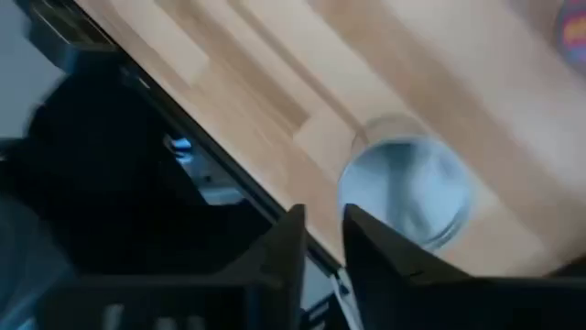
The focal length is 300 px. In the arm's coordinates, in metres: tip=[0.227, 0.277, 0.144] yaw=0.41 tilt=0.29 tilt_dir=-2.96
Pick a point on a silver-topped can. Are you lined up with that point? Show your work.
Silver-topped can: pixel (408, 192)
Spot straight below the gripper: (358, 140)
Error right in the picture: about 0.043 m
Error up in the picture: about -0.041 m
Picture right, in the arm's axes = (cos(yaw), sin(yaw)) = (cos(0.41), sin(0.41)) = (0.917, 0.399)
Picture up, in the arm's axes = (-sin(yaw), cos(yaw)) = (-0.399, 0.917)
Move = error right * picture right + error up * picture up = 0.043 * (0.917, 0.399) + (-0.041) * (-0.399, 0.917) = (0.056, -0.020) m
Goal = tip + move = (0.227, 0.277) + (0.056, -0.020) = (0.283, 0.257) m
Distance to move = sqrt(0.056^2 + (-0.020)^2) = 0.059 m
Lined up (within 0.02 m)? 0.059 >= 0.02, so no
